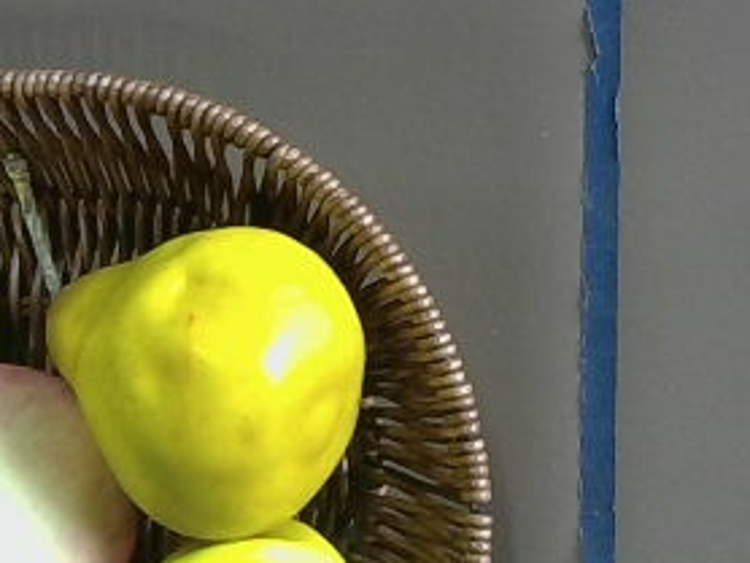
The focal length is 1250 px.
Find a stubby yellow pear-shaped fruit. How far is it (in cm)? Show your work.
Pixel: (214, 351)
Edge pixels: (160, 247), (293, 512)
Apparent span = sqrt((293 - 160)**2 + (512 - 247)**2) = 297 px
Physical span ~ 7.2 cm
Depth = focal length * physical span / apparent span = 1250 * 7.2 / 297 = 30.3 cm
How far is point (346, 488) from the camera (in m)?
0.353
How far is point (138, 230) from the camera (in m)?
0.358
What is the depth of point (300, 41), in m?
0.362
